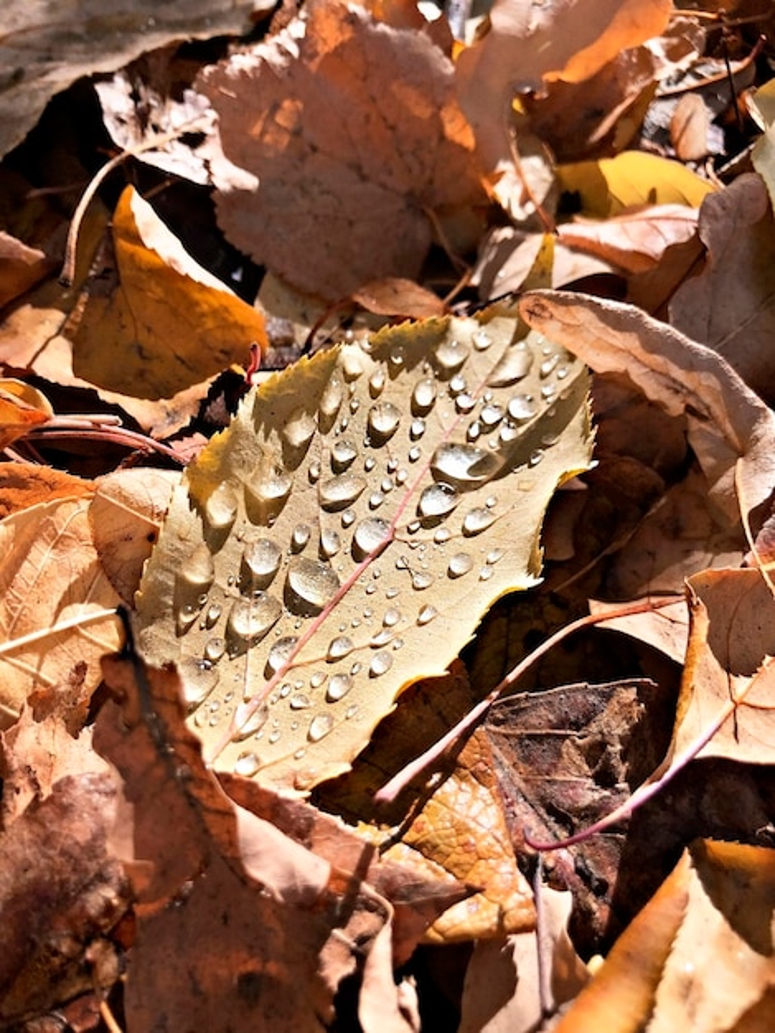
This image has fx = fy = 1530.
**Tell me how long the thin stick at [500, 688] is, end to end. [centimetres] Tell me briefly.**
About 4.0 centimeters.

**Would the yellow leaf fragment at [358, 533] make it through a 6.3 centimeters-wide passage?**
Yep

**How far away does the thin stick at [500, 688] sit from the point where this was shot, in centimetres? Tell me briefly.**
17.4 centimeters or so.

